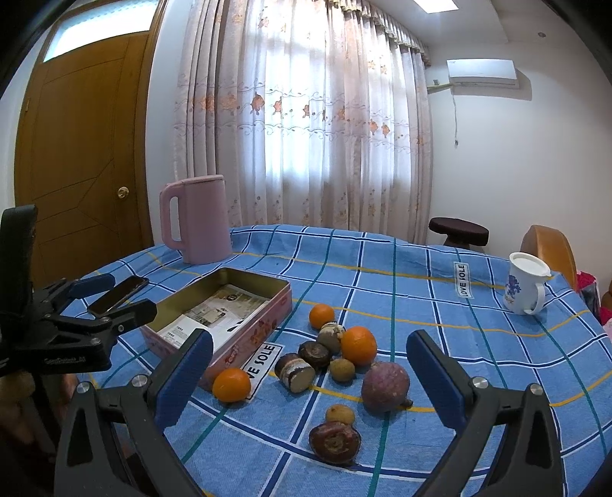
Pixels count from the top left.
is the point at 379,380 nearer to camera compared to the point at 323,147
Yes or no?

yes

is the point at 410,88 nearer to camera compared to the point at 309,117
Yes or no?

no

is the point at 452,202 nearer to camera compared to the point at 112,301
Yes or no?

no

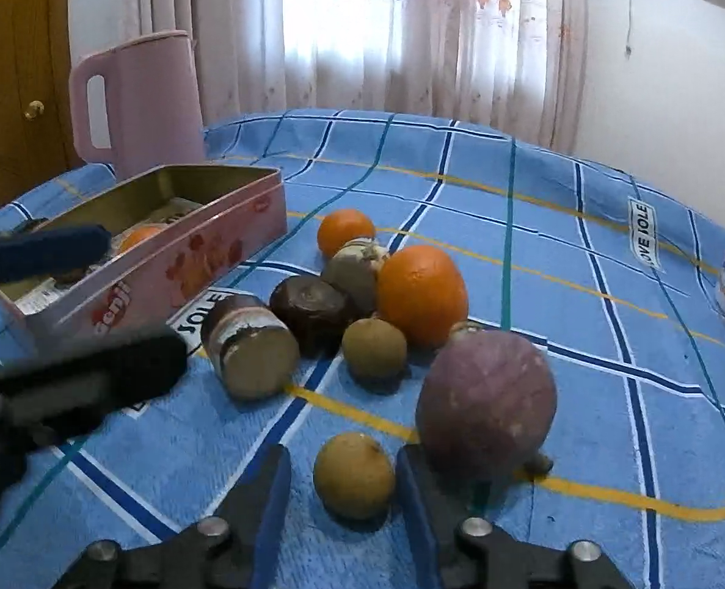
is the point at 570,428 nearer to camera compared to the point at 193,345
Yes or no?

yes

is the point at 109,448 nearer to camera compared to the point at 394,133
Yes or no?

yes

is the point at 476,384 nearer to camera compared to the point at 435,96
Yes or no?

yes

